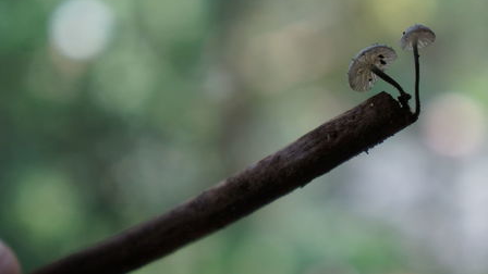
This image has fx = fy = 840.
Straight-line distance, the mushroom stem at pixel (417, 77) to the pale gray mushroom cap at pixel (367, 63)? Reply in plain English.
Best guess: 0.4 inches.

what depth is the pale gray mushroom cap at pixel (367, 63) at
Reply in plain English.
6.2 inches, roughly.

From the camera's point of view, is the spot at (172, 223) more than 17 inches away? Write 1 for yes and 0 for no.
0

